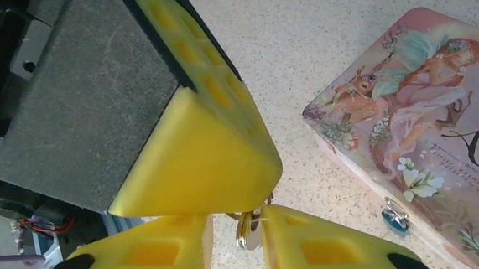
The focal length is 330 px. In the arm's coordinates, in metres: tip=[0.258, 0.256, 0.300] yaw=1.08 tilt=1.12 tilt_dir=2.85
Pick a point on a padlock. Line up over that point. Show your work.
Padlock: pixel (395, 216)
Where the gripper would land: (237, 219)
Offset right in the picture ~ 0.052 m
Offset up in the picture ~ 0.052 m
Picture right, in the arm's axes = (cos(yaw), sin(yaw)) = (cos(1.08), sin(1.08)) = (0.471, 0.882)
Picture up, in the arm's axes = (-sin(yaw), cos(yaw)) = (-0.882, 0.471)
Move = offset right * picture right + offset up * picture up = 0.052 * (0.471, 0.882) + 0.052 * (-0.882, 0.471) = (-0.021, 0.070) m
Goal = tip + move = (0.258, 0.256) + (-0.021, 0.070) = (0.237, 0.326) m
Length of the move = sqrt((-0.021)**2 + 0.070**2) = 0.073 m
Already lined up (within 0.02 m)? 0.073 >= 0.02, so no
